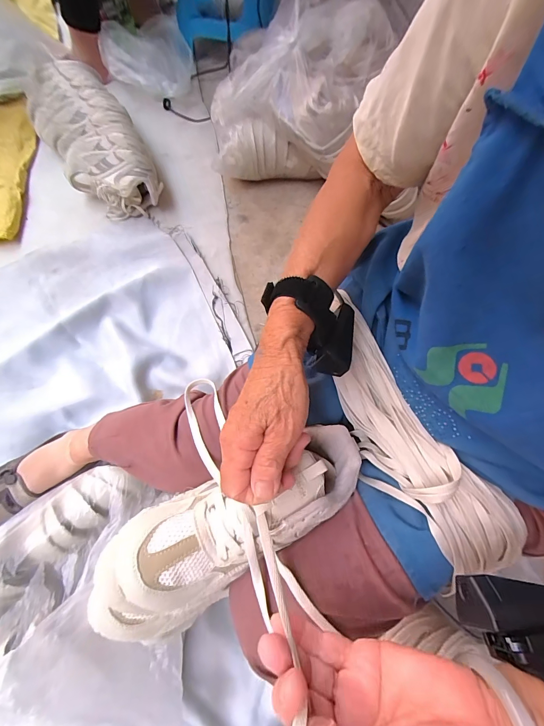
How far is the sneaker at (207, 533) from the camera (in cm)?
29.5
